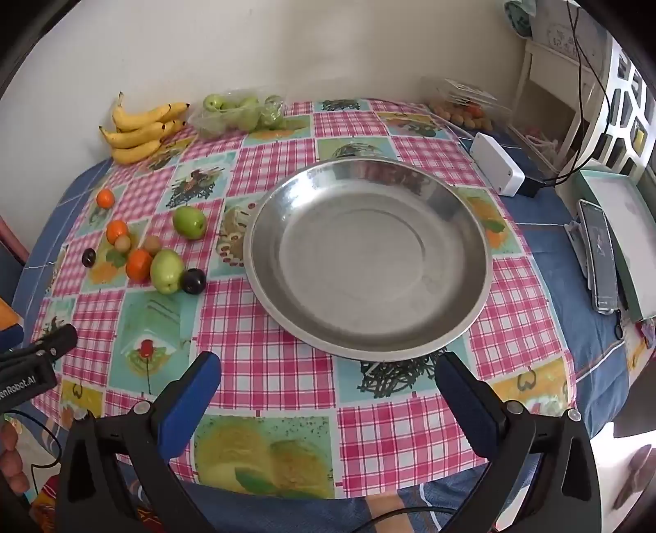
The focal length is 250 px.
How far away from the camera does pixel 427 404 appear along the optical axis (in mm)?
169

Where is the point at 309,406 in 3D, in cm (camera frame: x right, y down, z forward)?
(-1.3, 9.5, 17.5)

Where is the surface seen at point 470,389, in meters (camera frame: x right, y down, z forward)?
(0.049, 0.037, 0.070)

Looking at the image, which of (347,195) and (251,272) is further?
(347,195)

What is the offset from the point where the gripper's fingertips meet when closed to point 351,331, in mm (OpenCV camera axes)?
(20, 5, 76)

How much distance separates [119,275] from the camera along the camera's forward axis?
0.814 ft

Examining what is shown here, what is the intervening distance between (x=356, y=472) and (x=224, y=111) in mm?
521

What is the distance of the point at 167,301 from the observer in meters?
0.227

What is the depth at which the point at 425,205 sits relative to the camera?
26.7 cm

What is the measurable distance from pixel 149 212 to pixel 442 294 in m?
0.402

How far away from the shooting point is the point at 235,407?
175mm

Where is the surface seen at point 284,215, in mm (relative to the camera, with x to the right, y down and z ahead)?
(-45, -71, 260)

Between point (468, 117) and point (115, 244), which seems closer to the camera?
point (115, 244)

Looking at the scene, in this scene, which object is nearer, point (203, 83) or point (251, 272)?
point (251, 272)

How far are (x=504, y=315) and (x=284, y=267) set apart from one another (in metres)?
0.223

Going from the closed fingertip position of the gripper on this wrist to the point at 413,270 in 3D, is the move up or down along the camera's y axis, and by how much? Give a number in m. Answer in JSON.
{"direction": "up", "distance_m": 0.047}

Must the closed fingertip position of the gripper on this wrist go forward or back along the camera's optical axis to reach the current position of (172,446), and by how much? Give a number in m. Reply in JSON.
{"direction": "back", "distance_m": 0.076}

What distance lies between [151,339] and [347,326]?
195 millimetres

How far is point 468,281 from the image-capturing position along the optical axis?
20.9cm

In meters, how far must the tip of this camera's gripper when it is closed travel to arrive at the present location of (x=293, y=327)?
0.054

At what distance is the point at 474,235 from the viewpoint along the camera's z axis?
0.721 feet

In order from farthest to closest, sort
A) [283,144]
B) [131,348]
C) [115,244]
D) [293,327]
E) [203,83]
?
[203,83] > [283,144] > [115,244] > [131,348] > [293,327]

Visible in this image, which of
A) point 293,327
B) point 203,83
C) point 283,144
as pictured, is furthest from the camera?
point 203,83

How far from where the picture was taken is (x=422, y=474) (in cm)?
13.9

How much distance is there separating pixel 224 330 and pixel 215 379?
127 mm

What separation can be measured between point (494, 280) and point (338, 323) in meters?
0.170

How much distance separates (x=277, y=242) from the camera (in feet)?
0.812
